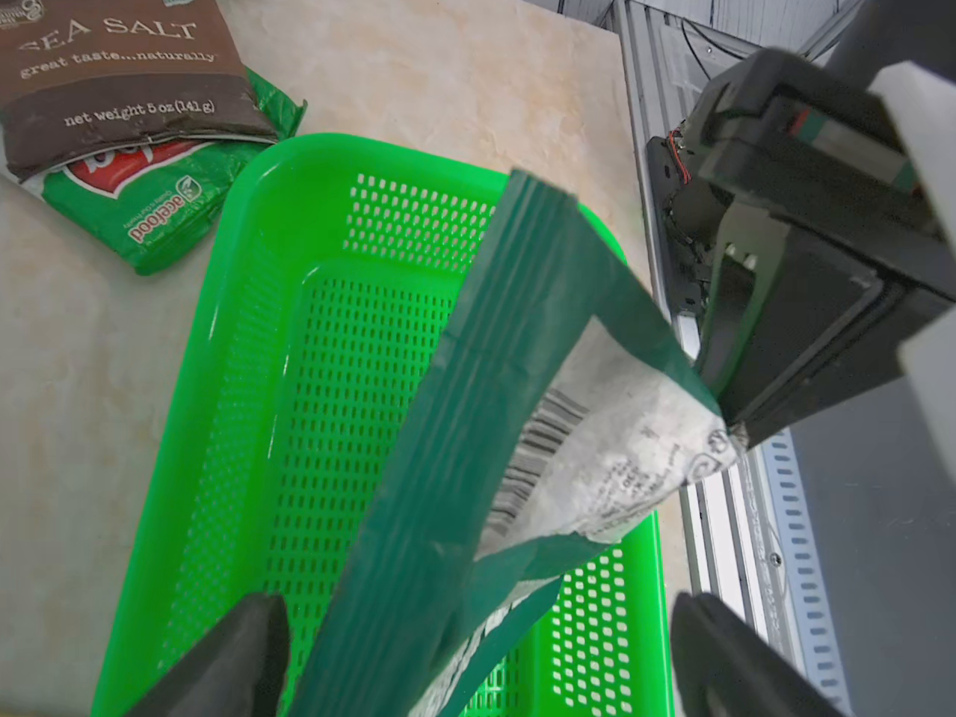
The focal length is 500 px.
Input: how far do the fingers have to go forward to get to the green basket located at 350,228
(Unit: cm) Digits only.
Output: 29
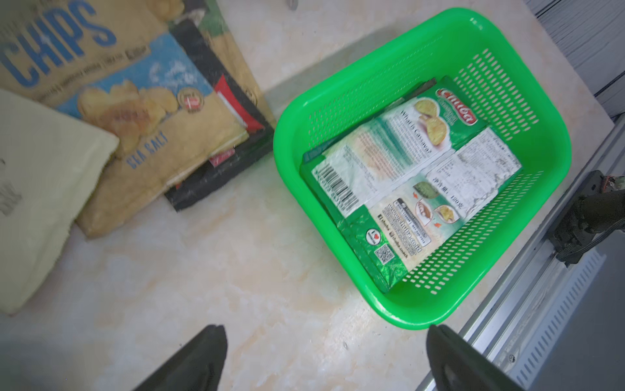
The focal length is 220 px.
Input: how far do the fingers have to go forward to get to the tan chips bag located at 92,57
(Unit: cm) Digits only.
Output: 22
